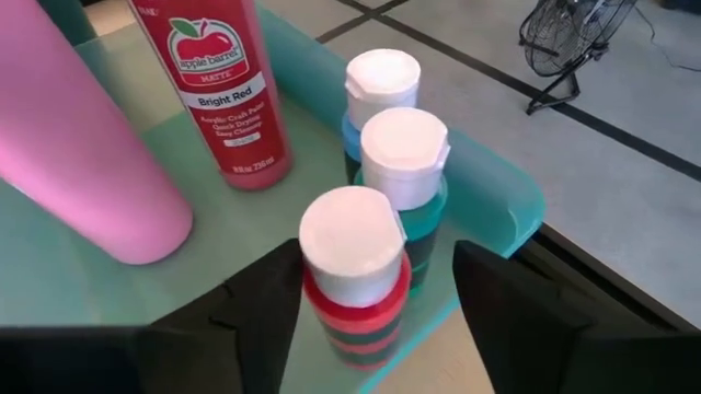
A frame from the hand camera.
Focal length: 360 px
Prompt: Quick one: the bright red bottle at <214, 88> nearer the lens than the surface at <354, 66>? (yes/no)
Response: no

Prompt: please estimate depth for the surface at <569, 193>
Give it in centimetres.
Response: around 118.7 cm

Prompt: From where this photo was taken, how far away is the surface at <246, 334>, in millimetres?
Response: around 62 mm

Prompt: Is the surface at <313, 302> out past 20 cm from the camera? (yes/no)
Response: no

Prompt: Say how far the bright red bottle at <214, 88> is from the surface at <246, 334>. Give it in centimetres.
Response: around 13.0 cm

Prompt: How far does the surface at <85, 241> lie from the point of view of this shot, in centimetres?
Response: around 21.0 cm

